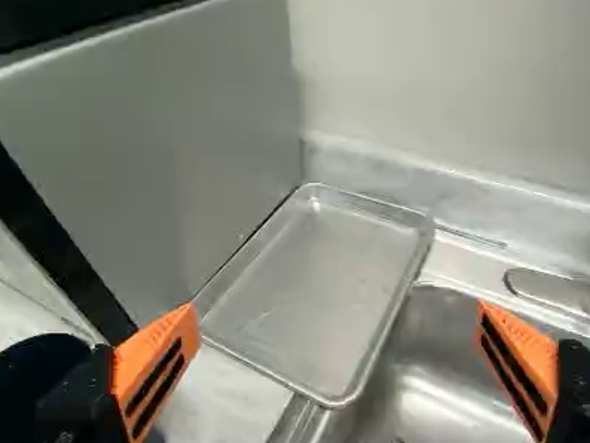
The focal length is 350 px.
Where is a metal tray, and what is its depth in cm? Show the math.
Pixel: (302, 305)
Edge pixels: (244, 245), (392, 319)
Apparent span = √((392 − 244)² + (319 − 245)²) = 165 px
Real span ≈ 23.1 cm
Depth = focal length × real span ÷ apparent span = 350 × 23.1 ÷ 165 = 49.0 cm
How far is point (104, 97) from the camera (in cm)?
26.9
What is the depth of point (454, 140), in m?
0.51
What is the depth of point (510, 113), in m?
0.46
